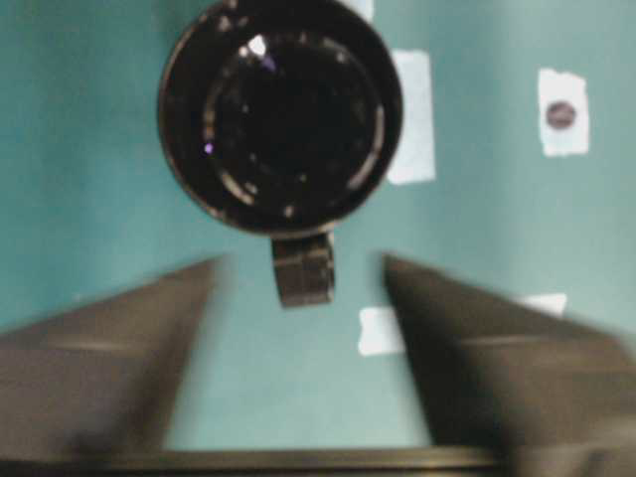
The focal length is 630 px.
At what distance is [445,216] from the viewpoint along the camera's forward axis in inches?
9.65

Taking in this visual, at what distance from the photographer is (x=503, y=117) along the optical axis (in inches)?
9.45

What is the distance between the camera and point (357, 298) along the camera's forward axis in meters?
0.25

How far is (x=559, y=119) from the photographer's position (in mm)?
238

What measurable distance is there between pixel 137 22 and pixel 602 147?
0.607 ft

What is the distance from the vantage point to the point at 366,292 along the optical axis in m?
0.25

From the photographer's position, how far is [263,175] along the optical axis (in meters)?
0.23

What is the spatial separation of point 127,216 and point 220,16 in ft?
0.33

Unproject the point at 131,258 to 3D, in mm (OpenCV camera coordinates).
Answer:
(-71, 10, 256)

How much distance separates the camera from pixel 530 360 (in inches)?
3.44

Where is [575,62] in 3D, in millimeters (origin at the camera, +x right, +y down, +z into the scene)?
(101, -65, 236)

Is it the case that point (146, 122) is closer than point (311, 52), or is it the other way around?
point (311, 52)

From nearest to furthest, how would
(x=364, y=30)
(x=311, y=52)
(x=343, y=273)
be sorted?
(x=364, y=30) → (x=311, y=52) → (x=343, y=273)

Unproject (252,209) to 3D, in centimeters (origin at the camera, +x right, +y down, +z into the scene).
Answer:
(-1.9, -0.9, 22.5)

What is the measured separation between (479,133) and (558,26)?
4.9 cm

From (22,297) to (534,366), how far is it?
0.751 ft

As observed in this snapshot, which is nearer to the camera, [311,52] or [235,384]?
[311,52]

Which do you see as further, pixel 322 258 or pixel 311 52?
pixel 311 52

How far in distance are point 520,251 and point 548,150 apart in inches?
1.57

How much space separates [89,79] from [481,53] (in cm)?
15.3

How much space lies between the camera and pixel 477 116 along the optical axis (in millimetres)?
241

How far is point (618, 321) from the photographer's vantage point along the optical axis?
0.24 metres

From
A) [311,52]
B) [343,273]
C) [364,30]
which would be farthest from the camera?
[343,273]
